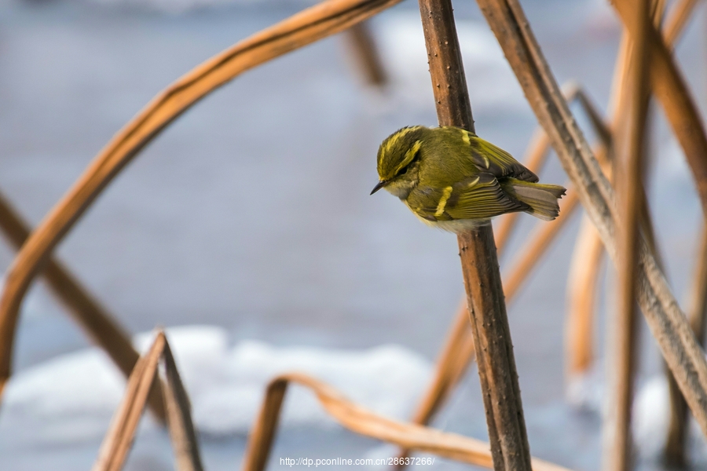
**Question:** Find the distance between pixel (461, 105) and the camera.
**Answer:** Its depth is about 421 mm.

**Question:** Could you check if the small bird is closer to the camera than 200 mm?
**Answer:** no

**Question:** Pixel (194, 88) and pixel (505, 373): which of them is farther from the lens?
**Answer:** pixel (194, 88)

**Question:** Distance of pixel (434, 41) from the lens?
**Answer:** Close to 414 mm.

